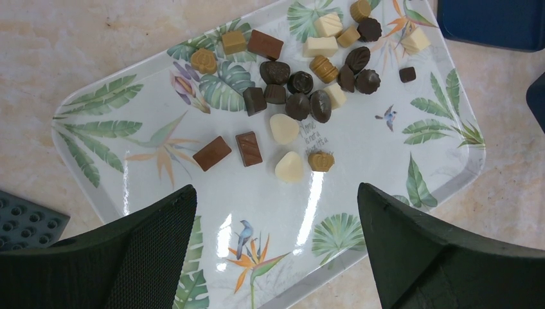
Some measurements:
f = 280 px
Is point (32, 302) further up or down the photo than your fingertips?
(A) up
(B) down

(B)

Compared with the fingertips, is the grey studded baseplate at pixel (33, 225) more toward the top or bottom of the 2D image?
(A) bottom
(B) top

(A)

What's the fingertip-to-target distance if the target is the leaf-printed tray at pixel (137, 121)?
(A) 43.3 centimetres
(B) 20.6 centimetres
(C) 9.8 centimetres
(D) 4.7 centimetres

(B)

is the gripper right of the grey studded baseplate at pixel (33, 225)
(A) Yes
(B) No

(A)

